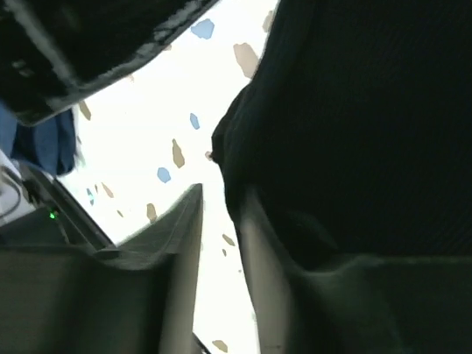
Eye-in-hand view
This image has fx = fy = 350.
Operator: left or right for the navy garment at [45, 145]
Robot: Pretty sure it's left.
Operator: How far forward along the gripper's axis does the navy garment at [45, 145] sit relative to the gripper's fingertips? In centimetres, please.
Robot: Looks like 10.1 cm.
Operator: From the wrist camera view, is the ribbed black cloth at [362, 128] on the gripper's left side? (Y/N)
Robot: N.
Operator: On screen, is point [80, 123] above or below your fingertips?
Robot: In the image, point [80, 123] is above the fingertips.
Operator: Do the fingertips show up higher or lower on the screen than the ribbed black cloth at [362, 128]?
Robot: The fingertips are lower in the photo.
